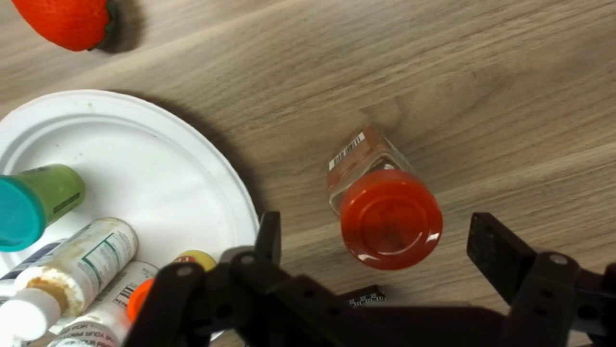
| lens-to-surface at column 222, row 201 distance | 260 mm |
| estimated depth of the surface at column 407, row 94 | 239 mm |
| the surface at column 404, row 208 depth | 149 mm |
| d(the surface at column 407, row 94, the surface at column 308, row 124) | 71 mm |
